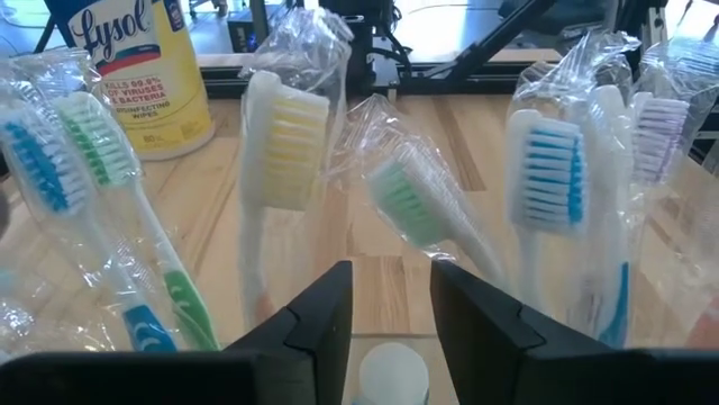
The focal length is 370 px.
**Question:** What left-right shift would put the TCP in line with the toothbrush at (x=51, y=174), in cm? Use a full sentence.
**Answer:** Laterally, the toothbrush at (x=51, y=174) lies away from the gripper tips by 9.1 cm to the left.

